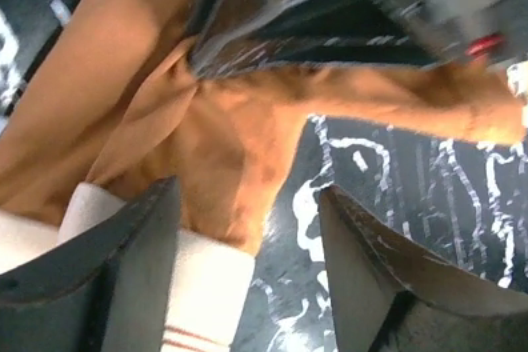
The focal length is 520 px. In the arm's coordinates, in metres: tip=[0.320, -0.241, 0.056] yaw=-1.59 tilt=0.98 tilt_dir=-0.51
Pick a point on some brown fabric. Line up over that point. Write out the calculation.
Brown fabric: at (114, 115)
Going straight down, the gripper lands at: (214, 188)
Error right in the picture ≈ -0.028 m
Error up in the picture ≈ 0.023 m
Picture right, in the arm's axes = (cos(yaw), sin(yaw)) = (cos(-1.59), sin(-1.59)) = (-0.019, -1.000)
Picture up, in the arm's axes = (-sin(yaw), cos(yaw)) = (1.000, -0.019)
Move = error right × picture right + error up × picture up = -0.028 × (-0.019, -1.000) + 0.023 × (1.000, -0.019) = (0.024, 0.028) m
Target = tip + move = (0.320, -0.241) + (0.024, 0.028) = (0.344, -0.213) m
Length of the move = √(0.024² + 0.028²) = 0.037 m
Already lined up (within 0.02 m)? 0.037 ≥ 0.02, so no
